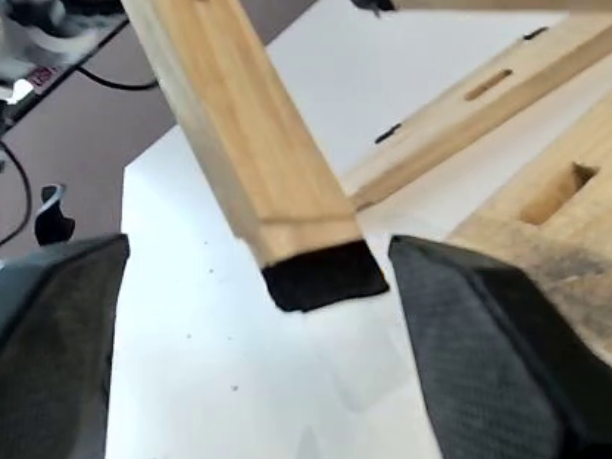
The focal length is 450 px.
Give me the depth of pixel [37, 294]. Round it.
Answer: 6 centimeters
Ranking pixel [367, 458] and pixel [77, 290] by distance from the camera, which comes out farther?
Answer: pixel [367, 458]
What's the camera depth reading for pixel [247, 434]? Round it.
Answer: 23 centimeters
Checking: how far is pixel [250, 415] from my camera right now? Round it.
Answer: 24 centimeters
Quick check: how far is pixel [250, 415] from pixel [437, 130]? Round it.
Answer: 22 centimeters
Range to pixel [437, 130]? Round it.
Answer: 31 centimeters
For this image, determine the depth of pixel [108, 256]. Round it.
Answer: 8 centimeters
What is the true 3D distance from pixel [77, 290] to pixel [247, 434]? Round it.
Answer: 18 centimeters
